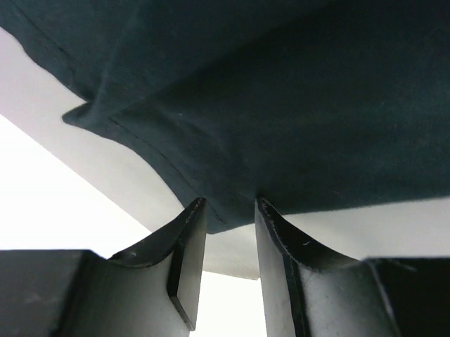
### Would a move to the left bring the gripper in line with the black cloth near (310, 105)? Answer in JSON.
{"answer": false}

